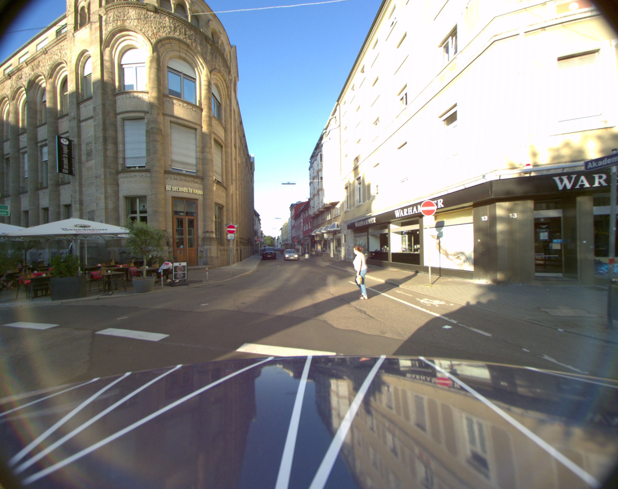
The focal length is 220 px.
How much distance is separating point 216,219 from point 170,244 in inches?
173

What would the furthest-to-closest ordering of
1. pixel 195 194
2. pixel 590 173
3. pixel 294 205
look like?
pixel 294 205 > pixel 195 194 > pixel 590 173

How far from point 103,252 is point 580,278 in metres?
24.2

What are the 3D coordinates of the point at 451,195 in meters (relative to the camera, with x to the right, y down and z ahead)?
(6.19, -2.26, 9.51)

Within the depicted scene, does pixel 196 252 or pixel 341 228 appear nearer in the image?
pixel 196 252

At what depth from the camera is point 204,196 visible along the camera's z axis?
55.4 ft

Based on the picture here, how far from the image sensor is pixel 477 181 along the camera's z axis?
8.31 meters

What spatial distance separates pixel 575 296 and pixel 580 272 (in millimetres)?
1033

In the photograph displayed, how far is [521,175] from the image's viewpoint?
6.70 m

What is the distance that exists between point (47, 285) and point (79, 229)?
2.21 meters

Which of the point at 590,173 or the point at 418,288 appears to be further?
the point at 418,288

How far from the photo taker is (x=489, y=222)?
308 inches

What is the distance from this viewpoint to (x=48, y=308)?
7.36 m

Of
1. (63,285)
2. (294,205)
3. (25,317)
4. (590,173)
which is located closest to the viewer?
(590,173)

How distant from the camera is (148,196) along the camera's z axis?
15.1 meters

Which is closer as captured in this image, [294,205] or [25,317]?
[25,317]

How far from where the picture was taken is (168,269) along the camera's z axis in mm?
10604

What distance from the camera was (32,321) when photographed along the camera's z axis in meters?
5.78

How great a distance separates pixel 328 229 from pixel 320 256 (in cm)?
719

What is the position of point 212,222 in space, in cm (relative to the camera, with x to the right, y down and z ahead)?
(-772, -194, 1715)

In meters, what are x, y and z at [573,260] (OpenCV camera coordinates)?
(8.50, 0.45, 7.00)

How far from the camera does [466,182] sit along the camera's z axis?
875 cm

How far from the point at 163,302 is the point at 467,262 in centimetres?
1153
